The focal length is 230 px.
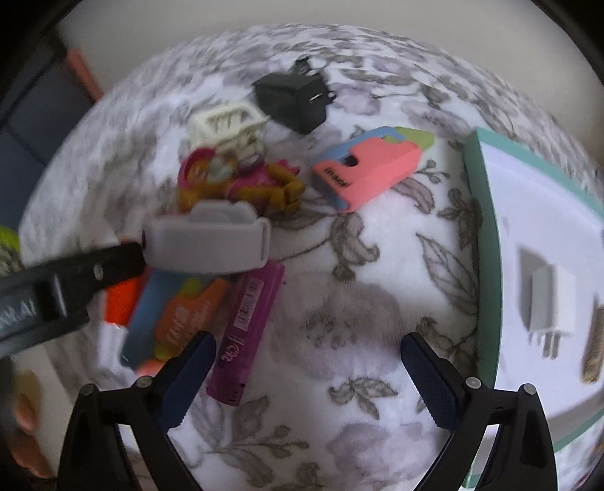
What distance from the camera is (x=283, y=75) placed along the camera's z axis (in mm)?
130

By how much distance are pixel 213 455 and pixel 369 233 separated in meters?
0.162

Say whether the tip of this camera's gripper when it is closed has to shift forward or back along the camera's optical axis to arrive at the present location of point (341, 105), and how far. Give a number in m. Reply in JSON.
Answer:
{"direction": "forward", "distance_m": 0.034}

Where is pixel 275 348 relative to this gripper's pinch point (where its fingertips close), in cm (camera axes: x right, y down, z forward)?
(-1.7, 0.6, -1.5)

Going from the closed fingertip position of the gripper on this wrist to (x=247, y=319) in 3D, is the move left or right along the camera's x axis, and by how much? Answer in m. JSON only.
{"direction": "left", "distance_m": 0.030}

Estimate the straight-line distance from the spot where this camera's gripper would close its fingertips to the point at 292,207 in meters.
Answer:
0.070

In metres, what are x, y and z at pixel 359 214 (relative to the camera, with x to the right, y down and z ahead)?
(0.031, -0.030, 0.131)

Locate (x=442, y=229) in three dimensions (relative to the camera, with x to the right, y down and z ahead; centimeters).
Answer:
(8.4, -2.3, 12.4)

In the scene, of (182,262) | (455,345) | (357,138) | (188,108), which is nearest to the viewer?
(182,262)

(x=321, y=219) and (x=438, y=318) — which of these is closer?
(x=438, y=318)

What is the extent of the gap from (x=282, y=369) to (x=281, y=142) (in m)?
0.151

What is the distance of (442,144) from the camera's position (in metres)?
0.143

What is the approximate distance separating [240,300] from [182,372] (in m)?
0.048

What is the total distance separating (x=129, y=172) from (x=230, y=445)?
0.810 feet

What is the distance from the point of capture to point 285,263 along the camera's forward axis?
0.415 ft

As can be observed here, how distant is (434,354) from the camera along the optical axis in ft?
0.265

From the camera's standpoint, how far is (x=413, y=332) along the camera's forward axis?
0.325ft

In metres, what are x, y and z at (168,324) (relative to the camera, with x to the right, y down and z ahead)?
(-0.065, 0.027, 0.093)

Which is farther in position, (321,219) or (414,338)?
(321,219)

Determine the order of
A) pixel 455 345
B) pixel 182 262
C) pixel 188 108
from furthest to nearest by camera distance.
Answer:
pixel 188 108 > pixel 455 345 > pixel 182 262

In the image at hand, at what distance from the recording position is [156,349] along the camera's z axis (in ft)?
0.295

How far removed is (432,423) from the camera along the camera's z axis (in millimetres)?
92

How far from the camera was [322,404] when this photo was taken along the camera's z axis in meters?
0.103

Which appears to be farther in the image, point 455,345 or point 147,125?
point 147,125

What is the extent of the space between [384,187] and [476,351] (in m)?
0.109

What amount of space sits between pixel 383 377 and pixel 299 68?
0.242 metres

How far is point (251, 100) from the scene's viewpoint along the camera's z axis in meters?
0.177
